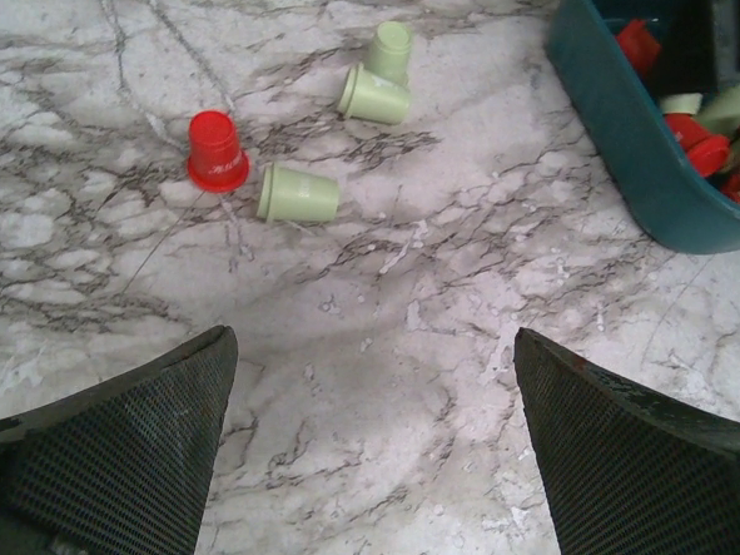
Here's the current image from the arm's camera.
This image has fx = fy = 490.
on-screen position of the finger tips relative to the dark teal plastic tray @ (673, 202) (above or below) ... Below
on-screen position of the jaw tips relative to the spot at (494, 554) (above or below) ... Above
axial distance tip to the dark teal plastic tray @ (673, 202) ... 13.6 cm
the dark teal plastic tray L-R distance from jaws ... Right: 17.9 cm
